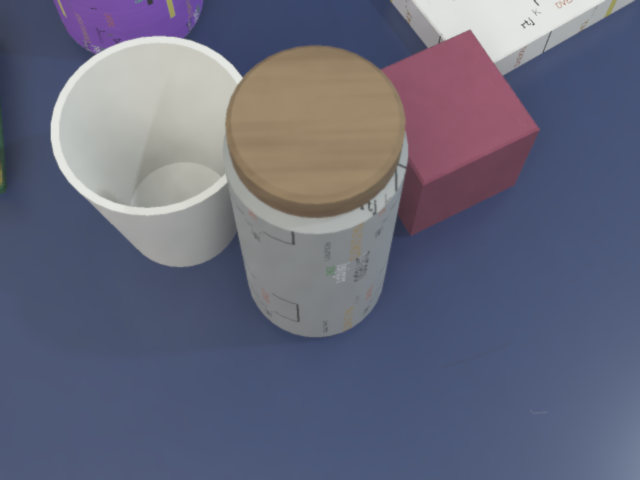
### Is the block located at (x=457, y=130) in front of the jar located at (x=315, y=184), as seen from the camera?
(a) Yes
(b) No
b

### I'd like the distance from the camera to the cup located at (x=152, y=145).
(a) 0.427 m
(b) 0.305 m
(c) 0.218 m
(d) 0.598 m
a

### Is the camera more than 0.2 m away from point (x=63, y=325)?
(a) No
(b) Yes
b

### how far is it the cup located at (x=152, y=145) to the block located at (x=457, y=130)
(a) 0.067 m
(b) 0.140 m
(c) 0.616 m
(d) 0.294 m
b

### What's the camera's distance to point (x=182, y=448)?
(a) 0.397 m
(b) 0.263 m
a

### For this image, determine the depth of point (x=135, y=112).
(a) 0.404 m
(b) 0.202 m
a

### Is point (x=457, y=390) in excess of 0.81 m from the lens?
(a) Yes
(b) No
b

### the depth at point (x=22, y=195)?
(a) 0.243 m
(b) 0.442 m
b

